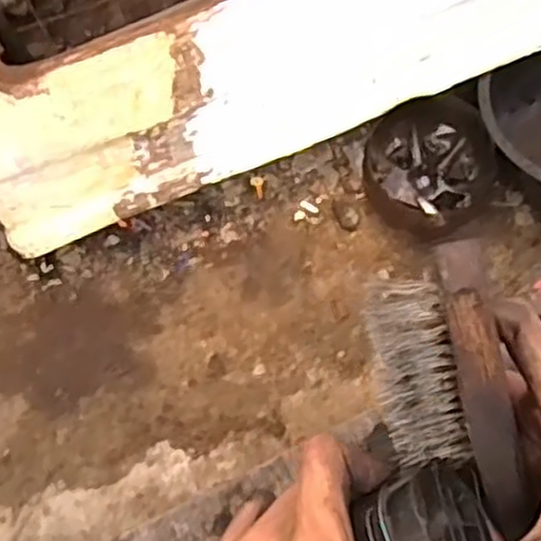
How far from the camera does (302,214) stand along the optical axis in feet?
4.911

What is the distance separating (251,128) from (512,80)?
0.565 meters

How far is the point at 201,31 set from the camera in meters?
1.204

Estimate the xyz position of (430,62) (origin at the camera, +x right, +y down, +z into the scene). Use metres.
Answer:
(0.291, -0.378, 1.395)

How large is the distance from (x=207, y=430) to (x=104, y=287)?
1.074 feet

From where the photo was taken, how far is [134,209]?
1.343 metres

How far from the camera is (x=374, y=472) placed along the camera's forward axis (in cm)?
31.3

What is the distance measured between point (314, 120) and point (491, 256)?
434 mm

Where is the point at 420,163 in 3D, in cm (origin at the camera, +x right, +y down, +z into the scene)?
(29.5, -21.2, 151.5)

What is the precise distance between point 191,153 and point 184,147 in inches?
0.70

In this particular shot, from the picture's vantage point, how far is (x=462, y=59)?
55.41 inches

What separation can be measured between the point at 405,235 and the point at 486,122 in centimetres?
25.9

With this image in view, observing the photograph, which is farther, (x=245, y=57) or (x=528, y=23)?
(x=528, y=23)

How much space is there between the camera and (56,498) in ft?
4.390

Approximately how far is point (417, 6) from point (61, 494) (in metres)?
1.032

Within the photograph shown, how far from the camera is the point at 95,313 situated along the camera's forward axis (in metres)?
1.463

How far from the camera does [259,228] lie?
1.482 metres

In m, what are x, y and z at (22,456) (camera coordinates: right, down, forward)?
(-0.418, 0.313, 1.348)

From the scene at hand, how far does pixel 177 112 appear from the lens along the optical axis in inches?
50.16
